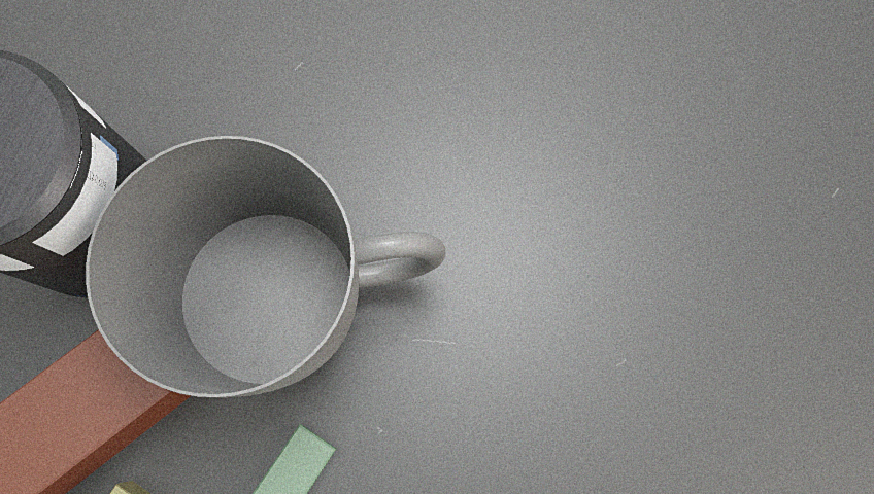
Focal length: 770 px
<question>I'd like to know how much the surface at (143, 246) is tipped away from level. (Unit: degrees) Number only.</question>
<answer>86</answer>
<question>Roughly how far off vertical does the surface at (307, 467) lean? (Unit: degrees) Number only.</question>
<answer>90</answer>
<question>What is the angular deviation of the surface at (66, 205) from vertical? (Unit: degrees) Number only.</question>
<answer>0</answer>
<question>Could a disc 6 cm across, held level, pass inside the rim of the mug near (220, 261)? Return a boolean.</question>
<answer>True</answer>
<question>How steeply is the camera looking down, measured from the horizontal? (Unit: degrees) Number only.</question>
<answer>78</answer>
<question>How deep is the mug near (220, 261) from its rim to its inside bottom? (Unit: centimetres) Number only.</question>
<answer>9</answer>
